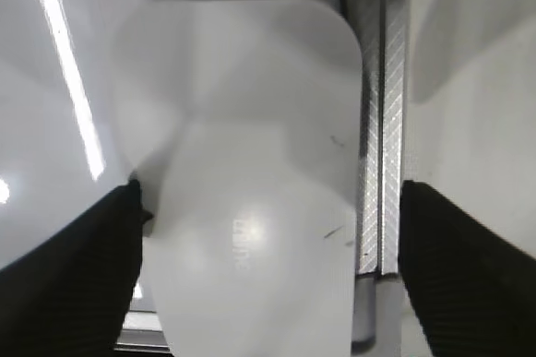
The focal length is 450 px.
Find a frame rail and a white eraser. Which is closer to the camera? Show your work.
Frame rail: pixel (393, 99), depth ≈ 14.3 cm
White eraser: pixel (253, 173), depth ≈ 11.7 cm
Depths: 11.7 < 14.3
Closer to the camera: white eraser
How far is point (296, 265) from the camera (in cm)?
12.7
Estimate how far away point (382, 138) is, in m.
0.148
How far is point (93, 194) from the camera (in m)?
0.173
